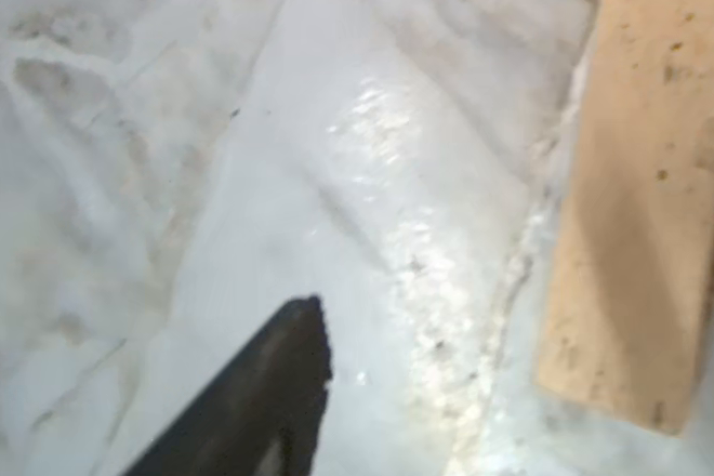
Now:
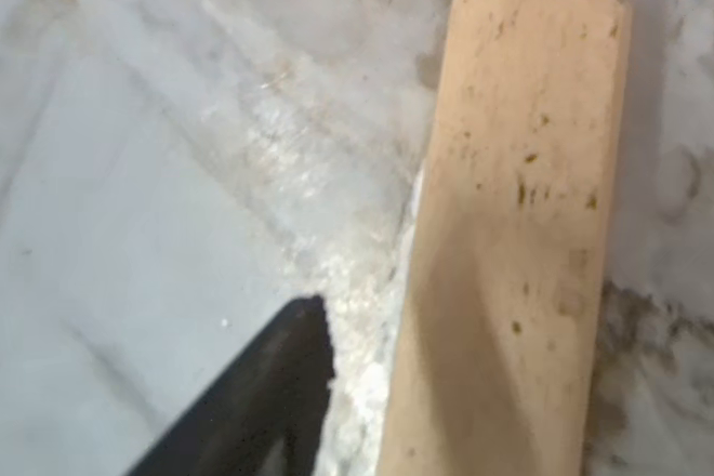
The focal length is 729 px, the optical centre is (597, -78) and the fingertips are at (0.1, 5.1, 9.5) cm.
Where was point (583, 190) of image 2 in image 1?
out of view
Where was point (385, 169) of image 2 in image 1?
[551, 61]
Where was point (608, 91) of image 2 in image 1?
out of view
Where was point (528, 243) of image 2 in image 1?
[673, 109]
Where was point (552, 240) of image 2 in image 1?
[693, 109]
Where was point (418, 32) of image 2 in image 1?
out of view
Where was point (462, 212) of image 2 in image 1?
[620, 87]
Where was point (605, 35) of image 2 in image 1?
out of view
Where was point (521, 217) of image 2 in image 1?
[668, 91]
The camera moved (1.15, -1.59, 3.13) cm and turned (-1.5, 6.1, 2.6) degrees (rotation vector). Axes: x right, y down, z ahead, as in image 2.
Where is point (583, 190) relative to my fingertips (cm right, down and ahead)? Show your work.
In image 1: out of view, so can't triangulate
Depth ≈ 11.4 cm
Right of the camera ≈ -0.2 cm
Down from the camera ≈ 3.9 cm
From the fingertips = (right, down, depth) - fingertips = (-0.2, 3.9, 11.4) - (0.1, 5.1, 9.5) = (-0.3, -1.2, 1.9) cm
Between the fingers? no
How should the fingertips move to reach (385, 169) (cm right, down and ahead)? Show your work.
In image 1: (551, 61)
Lens distortion: small
Corrected for the turn = (551, 61) rotated by (1.5, -6.1, -2.6) degrees = (479, 47)
Disparity in y = 47 - 169 = -122 px
Pixels from centre = 47 - (-78) = 125 px
Depth = (focal length * move down - pixels from centre * move ahead) / disparity = (729 * (-1.59) - 125 * 3.13) / (-122) = (-1159.11 - 391.25) / (-122) = -1550.36 / (-122) = 12.7 cm
Right of the camera ≈ -3.7 cm
Down from the camera ≈ 4.0 cm
From the fingertips = (right, down, depth) - fingertips = (-3.7, 4.0, 12.7) - (0.1, 5.1, 9.5) = (-3.8, -1.1, 3.2) cm
Between the fingers? no
